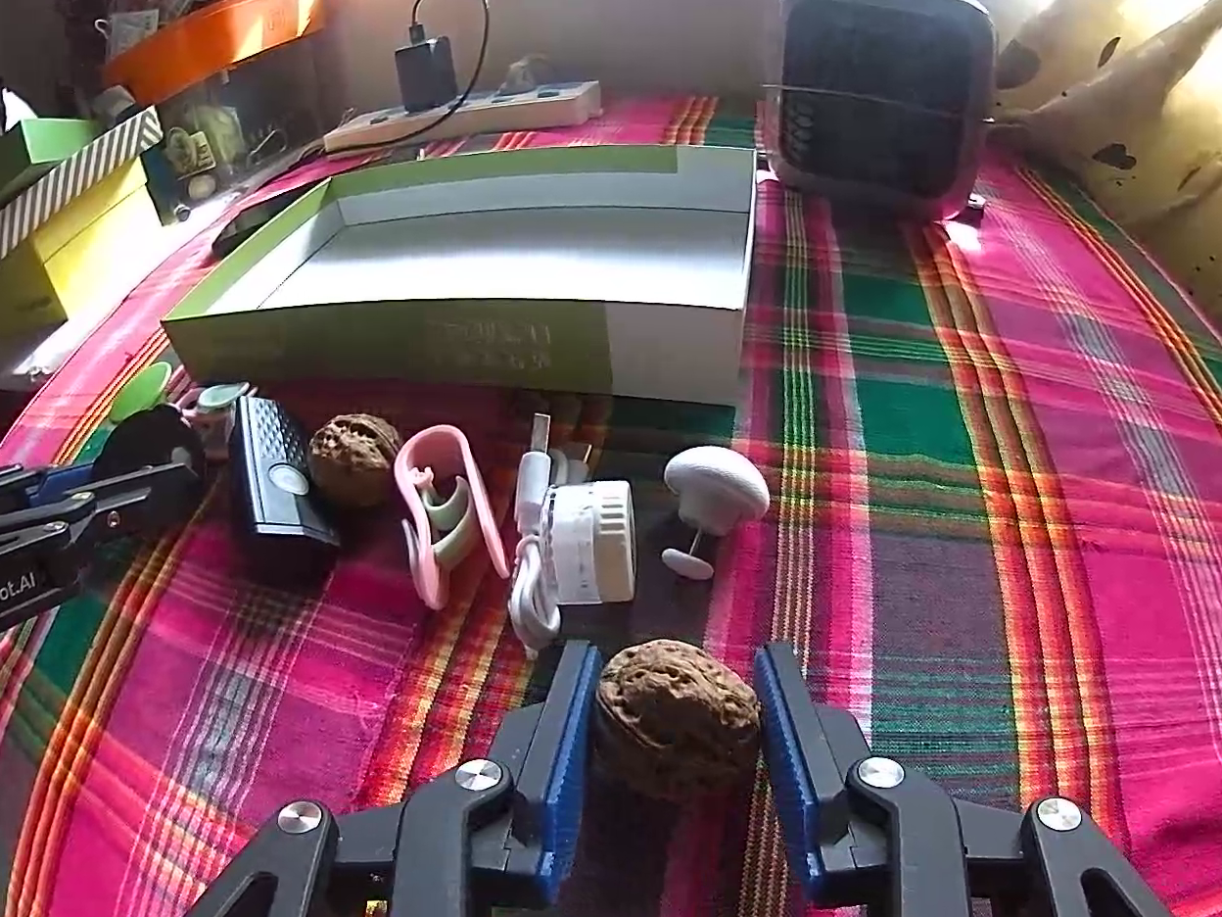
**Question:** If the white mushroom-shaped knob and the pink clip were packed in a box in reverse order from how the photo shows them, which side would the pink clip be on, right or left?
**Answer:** right

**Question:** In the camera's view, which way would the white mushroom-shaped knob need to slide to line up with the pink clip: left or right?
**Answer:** left

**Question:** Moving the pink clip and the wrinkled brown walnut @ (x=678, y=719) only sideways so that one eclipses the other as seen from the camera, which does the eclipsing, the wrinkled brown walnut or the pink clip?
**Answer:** the wrinkled brown walnut

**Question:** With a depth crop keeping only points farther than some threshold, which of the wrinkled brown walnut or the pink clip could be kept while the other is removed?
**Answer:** the pink clip

